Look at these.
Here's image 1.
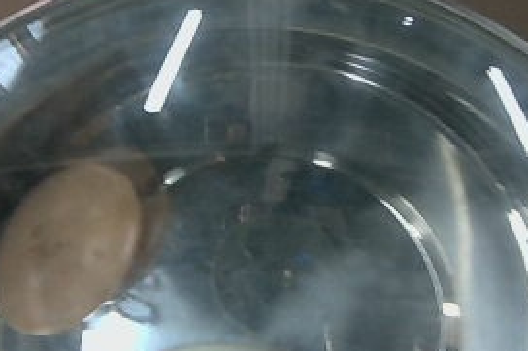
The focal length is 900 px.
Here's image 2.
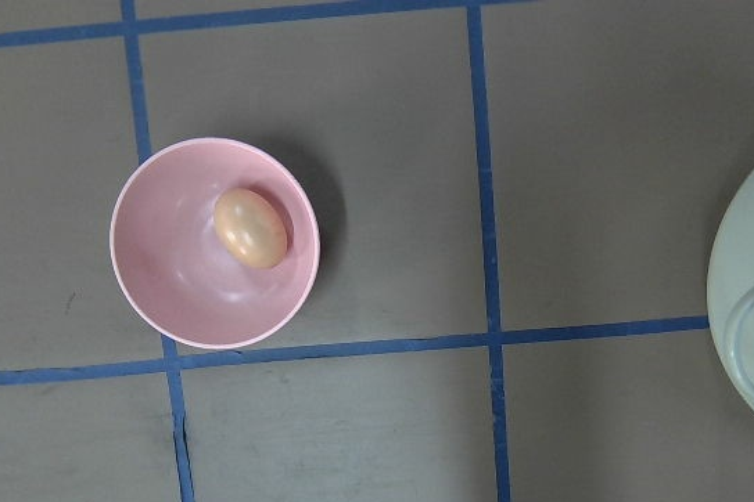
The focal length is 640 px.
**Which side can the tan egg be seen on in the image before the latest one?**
left

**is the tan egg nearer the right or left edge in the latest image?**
left

